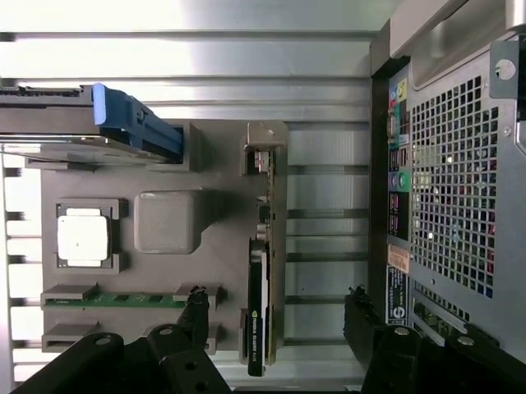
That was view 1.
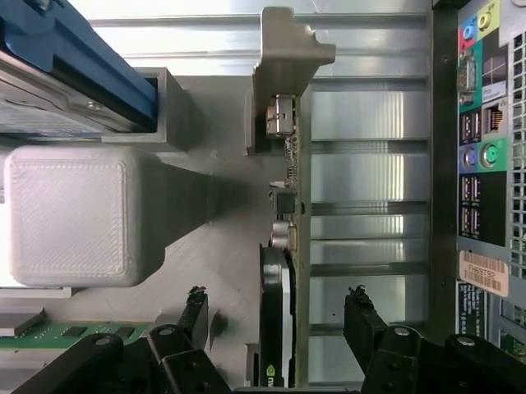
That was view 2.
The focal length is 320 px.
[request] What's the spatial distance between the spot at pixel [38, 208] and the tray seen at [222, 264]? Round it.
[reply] 15 centimeters
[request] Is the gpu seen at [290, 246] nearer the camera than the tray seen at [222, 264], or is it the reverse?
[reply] The gpu
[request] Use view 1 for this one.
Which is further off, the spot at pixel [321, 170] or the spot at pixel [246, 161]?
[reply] The spot at pixel [321, 170]
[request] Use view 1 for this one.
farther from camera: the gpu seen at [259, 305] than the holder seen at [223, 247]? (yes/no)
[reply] No
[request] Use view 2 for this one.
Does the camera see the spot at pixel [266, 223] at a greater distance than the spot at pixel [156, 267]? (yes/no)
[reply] Yes
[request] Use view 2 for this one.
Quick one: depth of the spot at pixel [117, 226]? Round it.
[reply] 6 centimeters
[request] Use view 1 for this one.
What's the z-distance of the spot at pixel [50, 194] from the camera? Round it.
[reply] 28 centimeters
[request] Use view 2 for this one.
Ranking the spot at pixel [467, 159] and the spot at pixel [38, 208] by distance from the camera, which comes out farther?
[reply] The spot at pixel [467, 159]
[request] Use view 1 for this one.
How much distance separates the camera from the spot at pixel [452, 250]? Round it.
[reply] 19 centimeters
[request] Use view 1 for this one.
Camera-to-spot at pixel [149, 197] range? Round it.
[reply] 15 centimeters
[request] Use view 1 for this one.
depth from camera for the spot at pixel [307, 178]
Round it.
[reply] 29 centimeters
